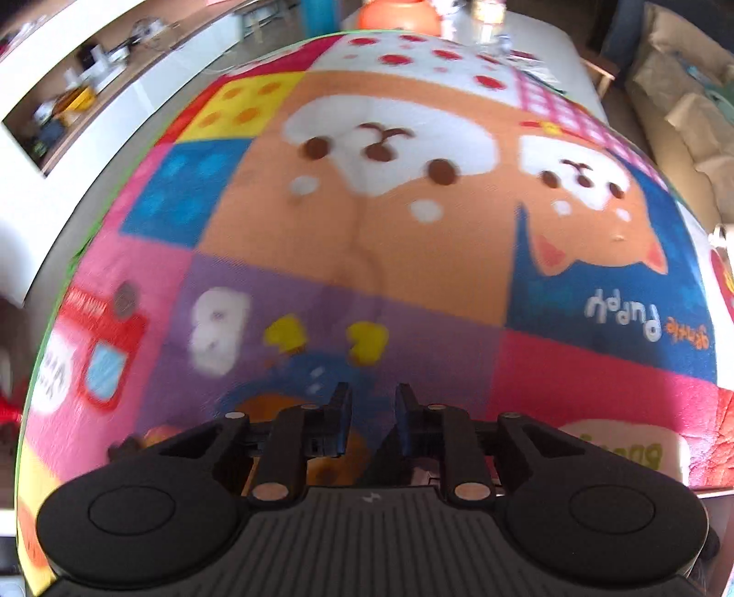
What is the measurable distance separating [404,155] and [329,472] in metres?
0.198

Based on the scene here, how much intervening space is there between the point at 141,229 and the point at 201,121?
0.390ft

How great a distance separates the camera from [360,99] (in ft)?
0.766

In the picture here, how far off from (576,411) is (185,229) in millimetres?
272

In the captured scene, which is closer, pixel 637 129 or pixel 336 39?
pixel 336 39

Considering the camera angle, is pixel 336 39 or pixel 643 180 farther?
pixel 336 39

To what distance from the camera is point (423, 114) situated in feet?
0.741

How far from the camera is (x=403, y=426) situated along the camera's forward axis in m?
0.112

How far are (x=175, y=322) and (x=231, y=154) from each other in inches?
5.22

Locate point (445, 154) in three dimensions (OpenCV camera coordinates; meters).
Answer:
(0.050, -0.105, 0.213)

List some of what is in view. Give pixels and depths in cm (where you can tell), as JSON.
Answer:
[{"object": "orange bowl", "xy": [404, 14]}, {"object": "patterned mat", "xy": [367, 229], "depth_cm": 19.8}, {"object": "sofa", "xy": [688, 92]}]

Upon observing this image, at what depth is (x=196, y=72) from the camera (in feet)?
3.988

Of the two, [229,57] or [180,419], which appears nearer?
[180,419]

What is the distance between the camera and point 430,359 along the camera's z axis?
0.174m

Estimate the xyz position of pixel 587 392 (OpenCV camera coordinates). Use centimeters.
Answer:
(12.2, 4.6, 16.2)

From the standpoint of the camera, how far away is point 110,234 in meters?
0.217

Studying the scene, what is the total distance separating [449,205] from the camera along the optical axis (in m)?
0.200

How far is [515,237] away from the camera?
0.193 meters
